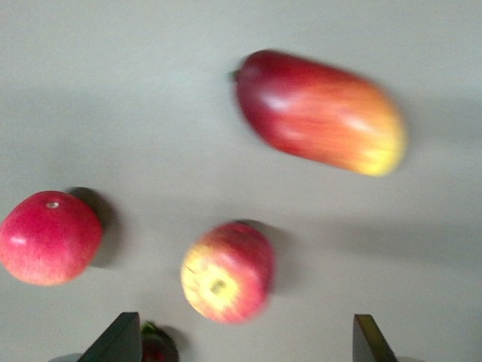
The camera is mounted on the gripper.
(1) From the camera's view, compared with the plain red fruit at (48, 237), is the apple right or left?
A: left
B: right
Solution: B
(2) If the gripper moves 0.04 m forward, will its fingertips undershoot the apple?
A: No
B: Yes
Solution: B
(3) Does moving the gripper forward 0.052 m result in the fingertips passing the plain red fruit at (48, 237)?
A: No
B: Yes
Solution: A
